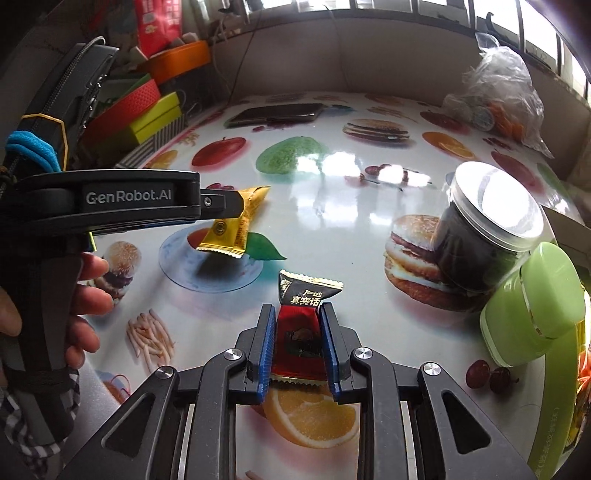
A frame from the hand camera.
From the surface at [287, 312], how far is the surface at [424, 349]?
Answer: ~8.2 cm.
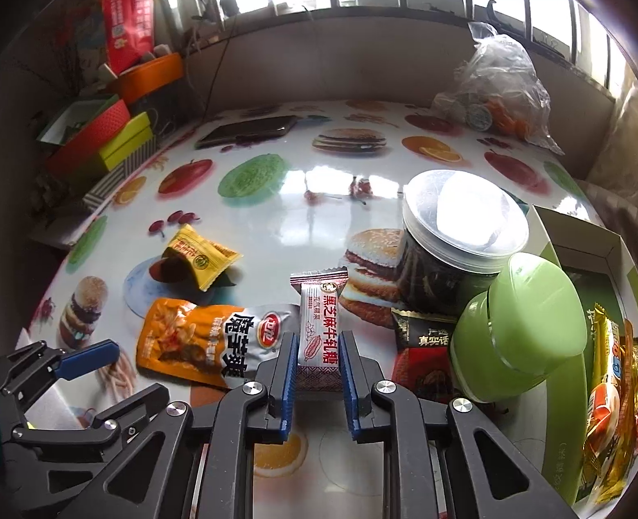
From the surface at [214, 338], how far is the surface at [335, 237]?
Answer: ~11.0 cm.
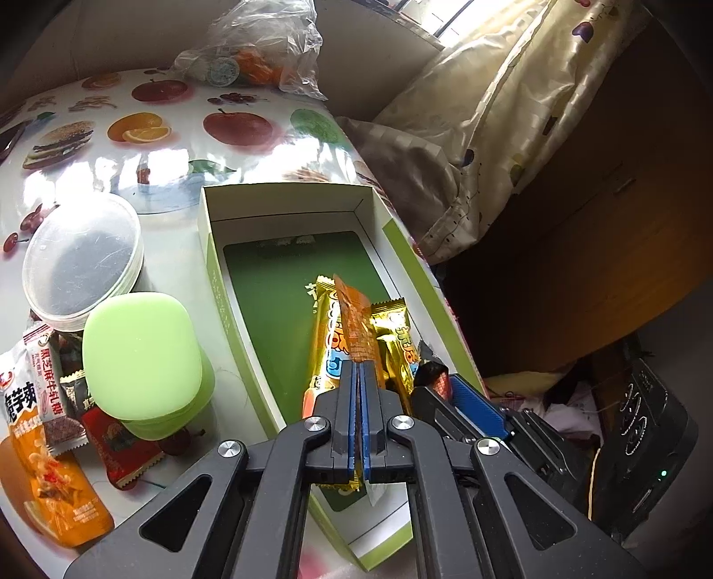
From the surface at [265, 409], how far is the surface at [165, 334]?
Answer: ~5.7 cm.
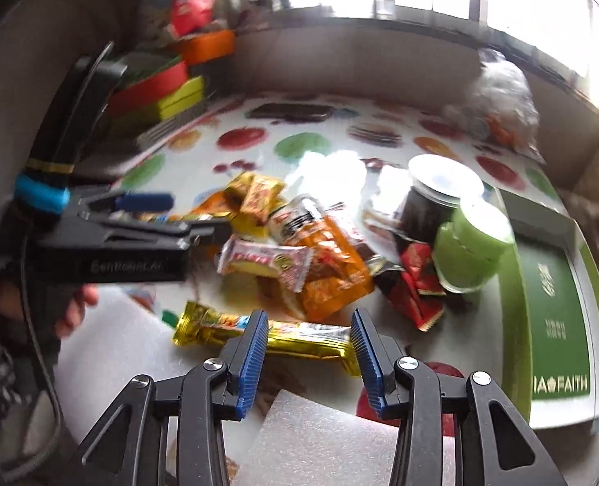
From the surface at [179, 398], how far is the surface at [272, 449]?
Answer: ~9.0 cm.
